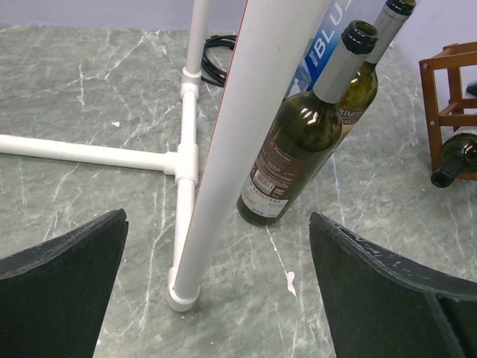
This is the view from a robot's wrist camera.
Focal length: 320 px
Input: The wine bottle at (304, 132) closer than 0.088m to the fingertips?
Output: No
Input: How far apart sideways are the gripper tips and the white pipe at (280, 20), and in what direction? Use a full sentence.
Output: Measured sideways from the fingers, the position of the white pipe at (280, 20) is 22mm right.
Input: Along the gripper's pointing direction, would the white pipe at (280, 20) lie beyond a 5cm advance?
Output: No
